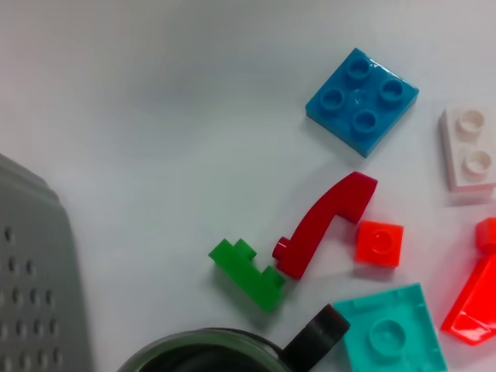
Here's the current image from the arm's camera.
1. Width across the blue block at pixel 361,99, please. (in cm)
3.2cm
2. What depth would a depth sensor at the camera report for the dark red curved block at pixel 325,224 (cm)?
19.9cm
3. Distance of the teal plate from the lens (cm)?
18.8cm
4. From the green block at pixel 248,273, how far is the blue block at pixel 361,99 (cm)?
8.2cm
